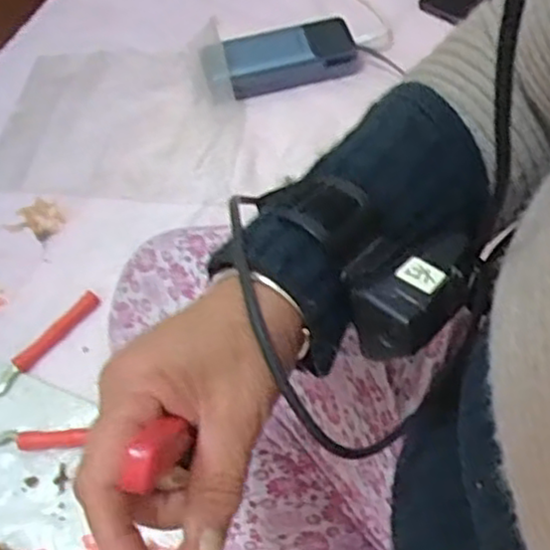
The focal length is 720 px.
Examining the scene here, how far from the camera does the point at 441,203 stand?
1.083 feet

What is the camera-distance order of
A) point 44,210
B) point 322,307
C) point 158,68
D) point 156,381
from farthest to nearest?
1. point 158,68
2. point 44,210
3. point 322,307
4. point 156,381

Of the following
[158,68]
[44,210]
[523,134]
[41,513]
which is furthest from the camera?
[158,68]

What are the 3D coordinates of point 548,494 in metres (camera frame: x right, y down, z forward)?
(0.083, 0.067, 0.216)

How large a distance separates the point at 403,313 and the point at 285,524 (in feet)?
0.712

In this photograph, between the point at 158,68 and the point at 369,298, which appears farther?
the point at 158,68

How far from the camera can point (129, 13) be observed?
2.734 feet

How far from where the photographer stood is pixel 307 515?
1.470ft

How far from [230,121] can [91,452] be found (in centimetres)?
50.4

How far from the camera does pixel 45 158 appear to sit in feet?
2.318

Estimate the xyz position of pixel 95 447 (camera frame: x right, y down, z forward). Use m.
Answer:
(-0.065, 0.063, 0.265)

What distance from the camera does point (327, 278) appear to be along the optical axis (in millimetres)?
308

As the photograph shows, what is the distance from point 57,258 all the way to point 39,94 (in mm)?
207

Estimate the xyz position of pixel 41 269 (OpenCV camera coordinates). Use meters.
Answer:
(-0.210, -0.005, 0.654)

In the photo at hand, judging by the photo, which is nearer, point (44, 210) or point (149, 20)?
point (44, 210)

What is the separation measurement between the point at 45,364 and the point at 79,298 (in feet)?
0.212

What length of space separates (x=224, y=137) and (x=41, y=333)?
0.835 ft

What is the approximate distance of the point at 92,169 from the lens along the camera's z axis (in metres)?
0.697

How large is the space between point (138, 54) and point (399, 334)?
59.4 cm

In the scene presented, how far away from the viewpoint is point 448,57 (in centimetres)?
36.2

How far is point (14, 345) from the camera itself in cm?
62.4

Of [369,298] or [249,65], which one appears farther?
[249,65]

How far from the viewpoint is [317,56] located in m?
0.738
